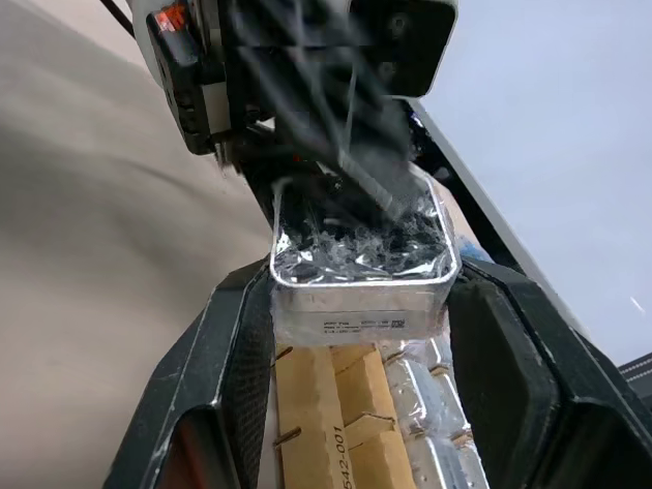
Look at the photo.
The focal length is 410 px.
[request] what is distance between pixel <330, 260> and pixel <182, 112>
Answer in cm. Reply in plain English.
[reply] Somewhere around 8.0 cm.
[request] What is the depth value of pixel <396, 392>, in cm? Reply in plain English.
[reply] That's 22.9 cm.
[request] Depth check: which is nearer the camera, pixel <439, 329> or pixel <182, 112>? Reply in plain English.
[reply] Pixel <439, 329>.
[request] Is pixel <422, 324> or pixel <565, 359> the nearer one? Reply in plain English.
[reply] Going with pixel <565, 359>.
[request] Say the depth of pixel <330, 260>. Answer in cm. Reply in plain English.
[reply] That's 9.2 cm.
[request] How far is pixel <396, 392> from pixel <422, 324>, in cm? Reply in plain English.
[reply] Around 15.0 cm, point to point.
